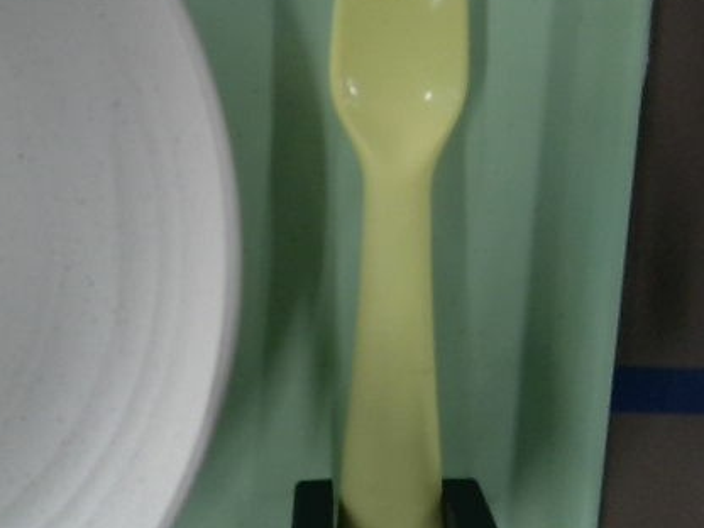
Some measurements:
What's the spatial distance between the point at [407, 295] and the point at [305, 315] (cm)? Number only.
2.5

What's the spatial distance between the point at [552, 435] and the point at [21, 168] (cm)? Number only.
12.1

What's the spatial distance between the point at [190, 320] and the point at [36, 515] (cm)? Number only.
5.5

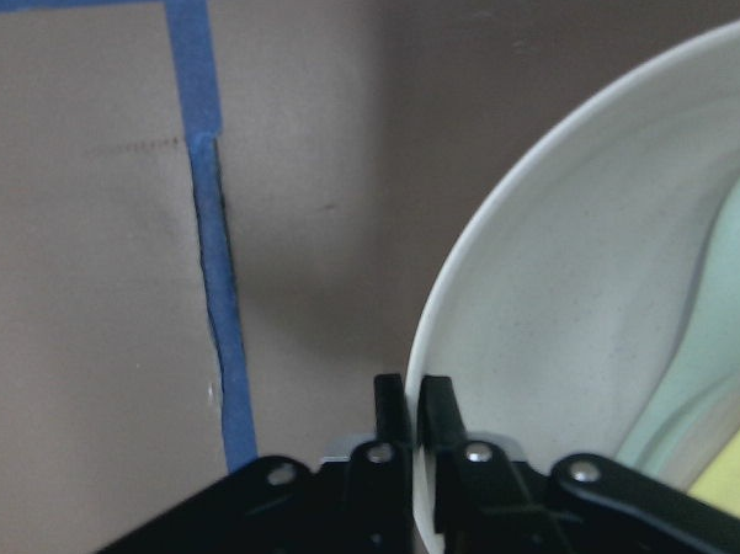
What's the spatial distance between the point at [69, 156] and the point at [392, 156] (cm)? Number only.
8.5

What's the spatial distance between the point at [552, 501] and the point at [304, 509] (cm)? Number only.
3.8

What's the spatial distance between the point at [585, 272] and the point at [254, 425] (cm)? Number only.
11.0

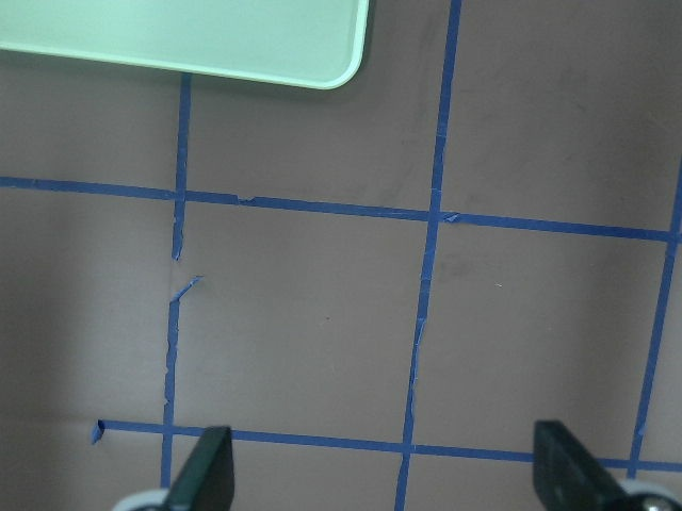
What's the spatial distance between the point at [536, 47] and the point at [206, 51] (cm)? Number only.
30.3

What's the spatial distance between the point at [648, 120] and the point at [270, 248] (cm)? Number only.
37.7

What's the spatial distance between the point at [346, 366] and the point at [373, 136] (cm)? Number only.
22.5

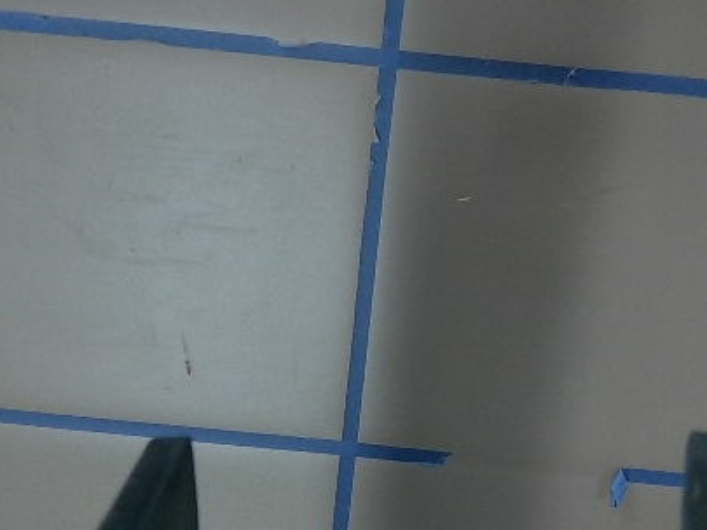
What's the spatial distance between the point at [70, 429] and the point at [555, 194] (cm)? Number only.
32.6

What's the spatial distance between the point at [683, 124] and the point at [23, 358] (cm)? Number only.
40.6

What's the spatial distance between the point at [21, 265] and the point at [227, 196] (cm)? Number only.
13.0

